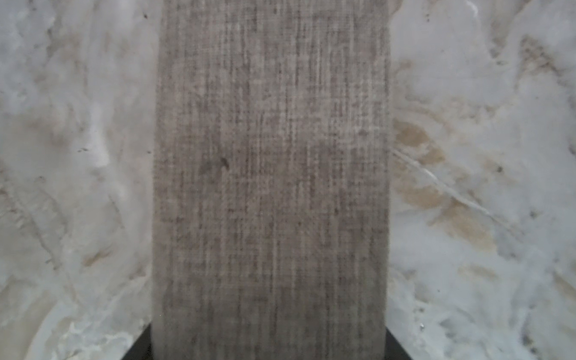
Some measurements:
[request] How far do you reckon the spot at (69, 269) is from the grey case at pixel (270, 161)?
[reply] approximately 9.6 cm
[request] Tell me the distance between the camera and the grey case at pixel (270, 161).
[reply] approximately 6.5 cm
[request] Let me know the depth of the spot at (543, 200).
[reply] approximately 10.0 cm
[request] What is the depth value of the spot at (292, 37)?
[reply] approximately 6.4 cm
